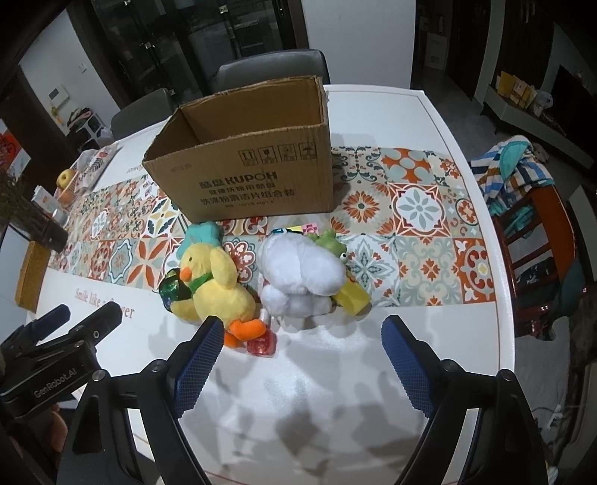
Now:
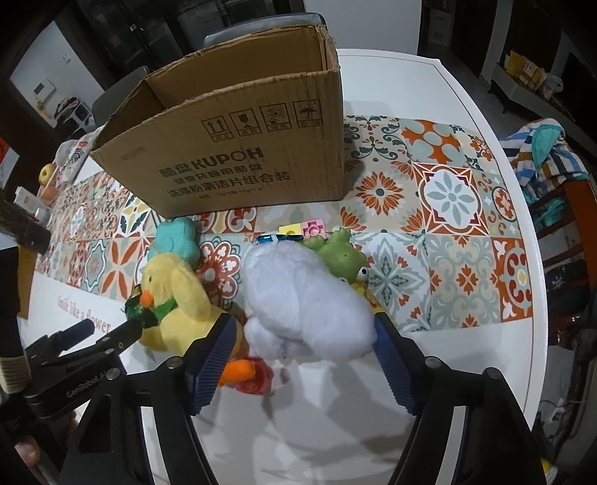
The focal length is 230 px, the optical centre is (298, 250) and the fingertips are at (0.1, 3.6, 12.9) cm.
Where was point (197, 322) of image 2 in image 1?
[224, 290]
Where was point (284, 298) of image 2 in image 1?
[291, 263]
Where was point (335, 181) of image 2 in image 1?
[326, 198]
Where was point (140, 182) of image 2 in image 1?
[181, 190]
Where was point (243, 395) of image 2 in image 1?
[253, 356]
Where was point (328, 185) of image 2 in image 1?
[321, 201]
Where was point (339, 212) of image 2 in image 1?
[329, 220]
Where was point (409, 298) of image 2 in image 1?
[382, 282]
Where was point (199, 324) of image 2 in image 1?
[226, 291]
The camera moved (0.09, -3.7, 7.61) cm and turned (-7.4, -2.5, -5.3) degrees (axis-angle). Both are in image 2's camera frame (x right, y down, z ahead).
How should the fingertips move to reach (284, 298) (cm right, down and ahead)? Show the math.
Same point in image 1: (291, 263)
Lens distortion: small
Without the rotation = (291, 263) rotated by (7.4, 2.5, 5.3) degrees = (301, 233)
Parallax in y = 233 - 298 = -65 px
Pixels from centre = 233 - 250 = -17 px
Depth = (focal length × move down - pixels from centre × move ahead) / parallax = (230 × (-3.7) - (-17) × 7.61) / (-65) = (-851 - (-129.37)) / (-65) = -721.63 / (-65) = 11.1 cm
Right of the camera = (x - centre x) × depth / focal length = (284 - 298) × 11.1 / 230 = -0.7 cm
Down from the camera = (y - centre y) × depth / focal length = (298 - 250) × 11.1 / 230 = 2.3 cm
Offset = (right, down, depth) - fingertips = (-0.7, 2.3, 11.1) - (0.1, 3.6, 12.9) = (-0.8, -1.3, -1.8) cm
Between the fingers? maybe
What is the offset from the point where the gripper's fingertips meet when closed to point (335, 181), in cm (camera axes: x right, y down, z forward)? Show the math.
Same point in image 1: (326, 198)
Lens distortion: too large to triangulate
Depth ≈ 19.5 cm
Right of the camera ≈ 3.3 cm
Down from the camera ≈ -6.1 cm
Offset = (right, down, depth) - fingertips = (3.3, -6.1, 19.5) - (0.1, 3.6, 12.9) = (3.2, -9.7, 6.6) cm
Between the fingers? no
